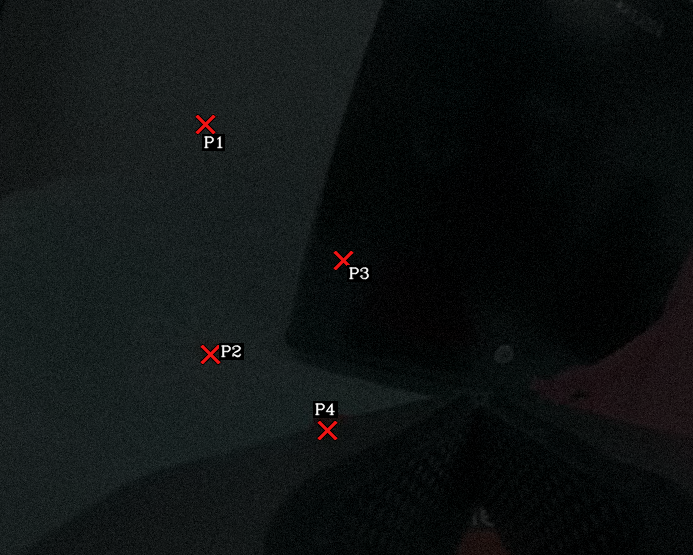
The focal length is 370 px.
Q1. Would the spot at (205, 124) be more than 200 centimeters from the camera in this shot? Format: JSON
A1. {"value": false}

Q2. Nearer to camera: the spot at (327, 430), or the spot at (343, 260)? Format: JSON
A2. {"value": "spot at (327, 430)"}

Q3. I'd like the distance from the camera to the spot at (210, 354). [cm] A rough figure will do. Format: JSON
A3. {"value_cm": 38}

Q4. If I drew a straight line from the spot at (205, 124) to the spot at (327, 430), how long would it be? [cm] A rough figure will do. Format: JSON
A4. {"value_cm": 97}

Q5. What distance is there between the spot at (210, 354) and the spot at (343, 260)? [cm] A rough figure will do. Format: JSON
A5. {"value_cm": 16}

